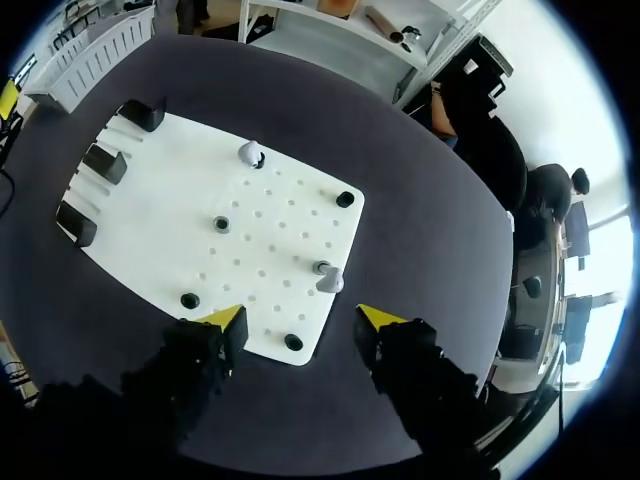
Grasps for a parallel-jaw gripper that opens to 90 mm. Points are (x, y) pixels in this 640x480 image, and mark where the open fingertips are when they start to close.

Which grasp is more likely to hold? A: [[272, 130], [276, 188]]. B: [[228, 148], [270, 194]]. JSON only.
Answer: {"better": "B", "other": "slips"}

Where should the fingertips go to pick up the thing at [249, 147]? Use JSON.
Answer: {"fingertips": [[223, 163], [273, 172]]}

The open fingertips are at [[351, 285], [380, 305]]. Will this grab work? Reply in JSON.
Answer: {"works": false, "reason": "misses"}

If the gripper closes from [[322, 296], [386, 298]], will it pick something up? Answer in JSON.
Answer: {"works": false, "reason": "finger_hits_object"}

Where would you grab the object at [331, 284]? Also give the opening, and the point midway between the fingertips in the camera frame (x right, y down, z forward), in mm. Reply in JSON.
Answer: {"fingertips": [[302, 267], [337, 294]], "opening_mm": 34, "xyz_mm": [9, 36, 156]}

